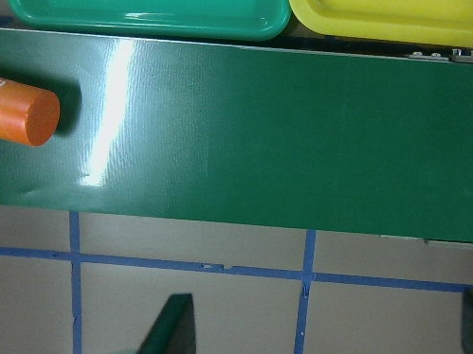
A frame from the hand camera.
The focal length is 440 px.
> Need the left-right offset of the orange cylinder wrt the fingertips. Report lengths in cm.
For the orange cylinder: 22.0 cm to the left.
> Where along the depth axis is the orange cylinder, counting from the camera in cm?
About 33.7 cm from the camera.
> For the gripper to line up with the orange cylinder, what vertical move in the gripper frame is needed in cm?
Nudge it 6.3 cm up.
